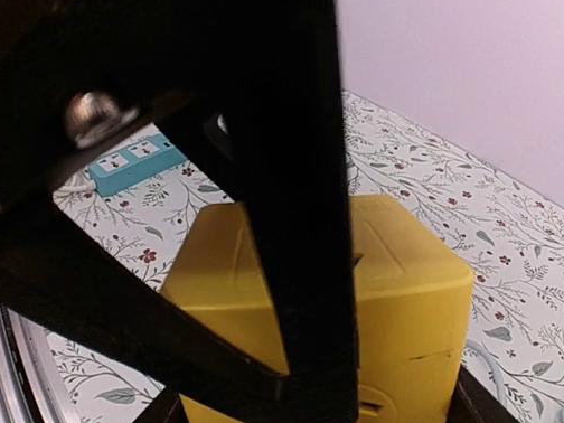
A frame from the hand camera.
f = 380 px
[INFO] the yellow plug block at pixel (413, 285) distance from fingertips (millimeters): 49
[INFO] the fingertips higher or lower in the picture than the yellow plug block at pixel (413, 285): lower
